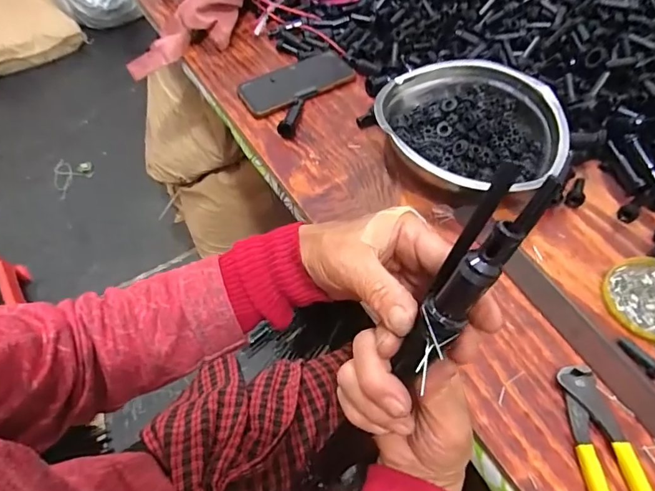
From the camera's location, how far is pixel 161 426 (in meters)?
0.52

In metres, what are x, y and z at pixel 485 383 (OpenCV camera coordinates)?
(0.138, 0.122, 0.397)

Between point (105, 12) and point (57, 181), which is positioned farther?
point (105, 12)

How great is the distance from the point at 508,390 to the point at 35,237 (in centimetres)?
175.3

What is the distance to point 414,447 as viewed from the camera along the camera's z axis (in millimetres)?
286

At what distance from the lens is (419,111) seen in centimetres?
56.8

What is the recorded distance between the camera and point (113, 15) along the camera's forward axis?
230.8 cm

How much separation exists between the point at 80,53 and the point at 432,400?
271.5 centimetres

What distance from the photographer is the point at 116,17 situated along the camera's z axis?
7.685 feet

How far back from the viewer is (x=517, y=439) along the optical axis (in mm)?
372

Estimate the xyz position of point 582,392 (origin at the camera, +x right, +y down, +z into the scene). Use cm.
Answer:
(20.9, 12.1, 37.8)

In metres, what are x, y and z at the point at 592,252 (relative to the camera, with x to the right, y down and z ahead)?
(0.274, 0.007, 0.474)

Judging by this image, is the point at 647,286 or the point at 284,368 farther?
the point at 284,368

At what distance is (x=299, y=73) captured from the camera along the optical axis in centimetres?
66.9

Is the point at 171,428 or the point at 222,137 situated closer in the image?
the point at 171,428

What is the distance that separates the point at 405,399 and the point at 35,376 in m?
0.24

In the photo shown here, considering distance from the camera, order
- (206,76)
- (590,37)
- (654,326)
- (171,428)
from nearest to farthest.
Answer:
(654,326) → (171,428) → (590,37) → (206,76)

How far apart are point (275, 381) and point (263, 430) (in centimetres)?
8.6

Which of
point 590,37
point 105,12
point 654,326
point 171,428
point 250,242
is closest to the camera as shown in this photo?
point 250,242

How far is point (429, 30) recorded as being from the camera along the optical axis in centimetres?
64.3

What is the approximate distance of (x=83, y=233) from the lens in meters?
1.60

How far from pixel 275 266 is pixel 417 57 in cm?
45.4

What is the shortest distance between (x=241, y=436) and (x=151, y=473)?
0.10 meters
